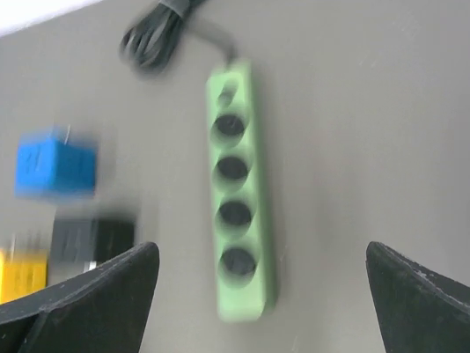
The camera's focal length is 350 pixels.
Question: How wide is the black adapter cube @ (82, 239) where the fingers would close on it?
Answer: 4.5 cm

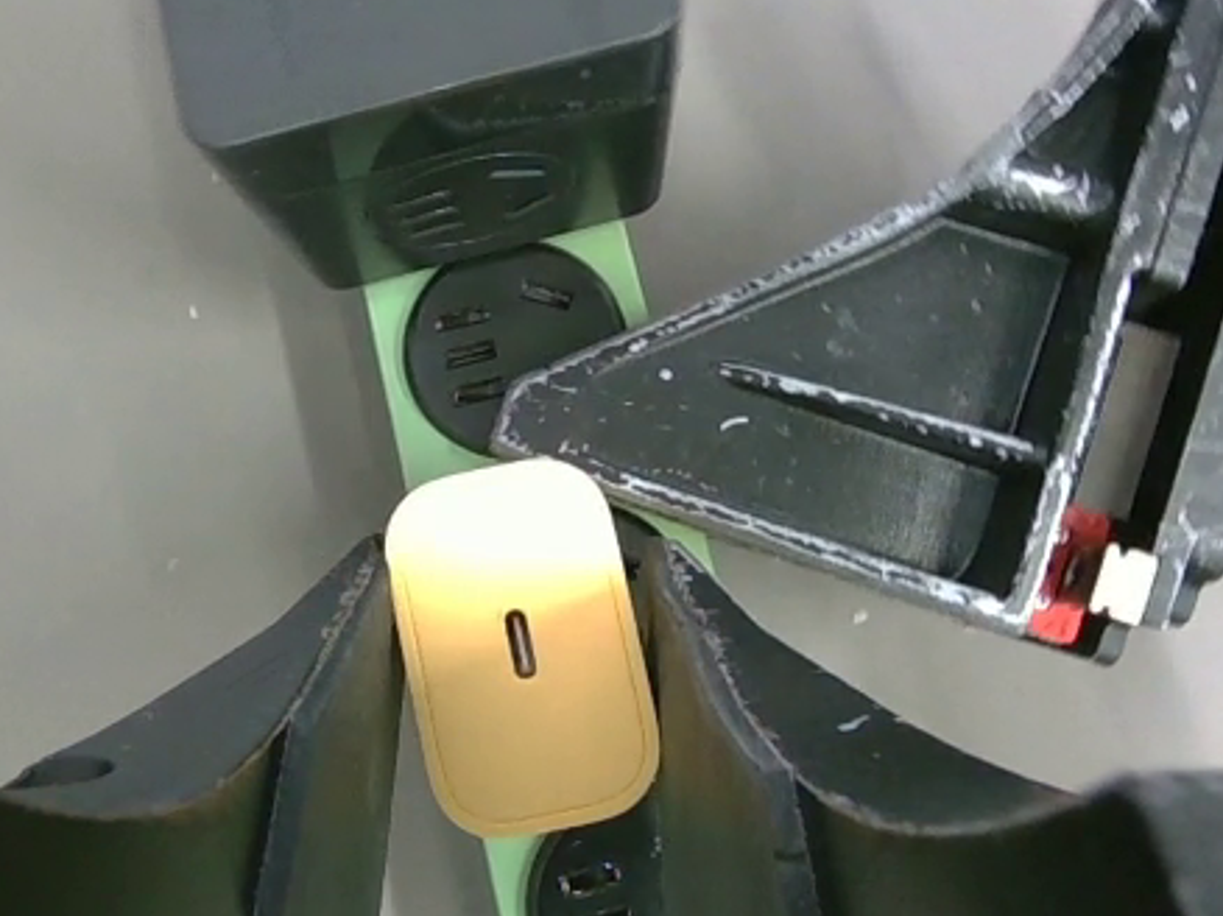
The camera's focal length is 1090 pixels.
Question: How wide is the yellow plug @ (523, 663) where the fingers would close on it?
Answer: 2.7 cm

